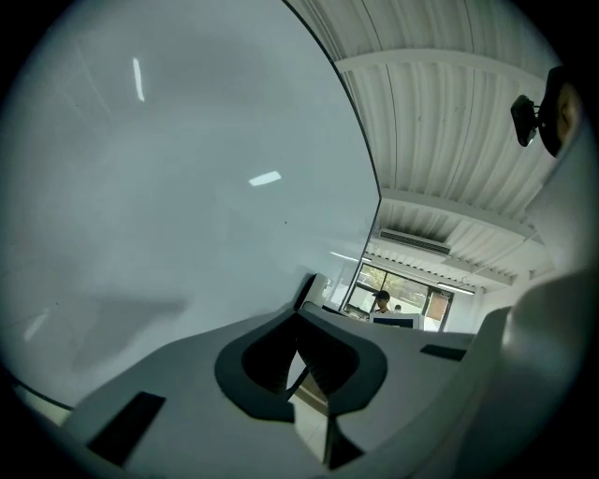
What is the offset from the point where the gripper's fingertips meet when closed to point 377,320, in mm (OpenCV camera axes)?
(98, 58, 43)

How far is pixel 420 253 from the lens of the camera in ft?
7.74

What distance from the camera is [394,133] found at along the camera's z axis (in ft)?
3.91

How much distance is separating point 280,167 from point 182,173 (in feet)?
0.43

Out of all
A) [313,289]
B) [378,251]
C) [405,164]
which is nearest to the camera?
[313,289]

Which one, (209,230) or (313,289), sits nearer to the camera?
(209,230)

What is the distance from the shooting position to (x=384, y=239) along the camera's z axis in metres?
2.72

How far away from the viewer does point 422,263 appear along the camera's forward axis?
3455 mm

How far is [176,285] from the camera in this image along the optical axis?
0.13 metres

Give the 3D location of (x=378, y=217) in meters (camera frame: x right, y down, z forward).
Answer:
(1.737, -0.358, 2.732)

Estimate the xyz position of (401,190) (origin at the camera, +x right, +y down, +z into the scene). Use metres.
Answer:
(1.634, -0.682, 1.841)

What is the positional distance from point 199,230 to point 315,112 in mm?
288

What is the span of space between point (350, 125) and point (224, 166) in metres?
0.38

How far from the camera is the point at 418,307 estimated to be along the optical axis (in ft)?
12.02

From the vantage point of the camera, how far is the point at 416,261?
3563 millimetres

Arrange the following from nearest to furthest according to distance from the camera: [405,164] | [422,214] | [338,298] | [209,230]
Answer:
[209,230], [338,298], [405,164], [422,214]

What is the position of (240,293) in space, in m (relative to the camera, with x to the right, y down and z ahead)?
(-0.081, 0.086, 0.190)

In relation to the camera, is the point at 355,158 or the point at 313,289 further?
the point at 355,158

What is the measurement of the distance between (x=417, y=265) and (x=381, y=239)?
252.2 cm

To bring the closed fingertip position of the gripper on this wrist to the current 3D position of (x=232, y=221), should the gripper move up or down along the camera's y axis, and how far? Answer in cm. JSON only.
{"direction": "up", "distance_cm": 7.0}

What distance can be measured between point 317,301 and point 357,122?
0.52 meters

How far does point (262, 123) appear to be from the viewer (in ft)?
0.53

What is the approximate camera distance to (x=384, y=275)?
4.64 meters

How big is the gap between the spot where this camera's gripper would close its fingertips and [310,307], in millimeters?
151

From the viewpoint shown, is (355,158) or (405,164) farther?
(405,164)

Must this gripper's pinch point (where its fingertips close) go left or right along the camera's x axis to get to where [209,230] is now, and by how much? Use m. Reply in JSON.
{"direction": "left", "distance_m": 0.107}

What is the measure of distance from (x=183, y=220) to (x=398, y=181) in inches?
95.15
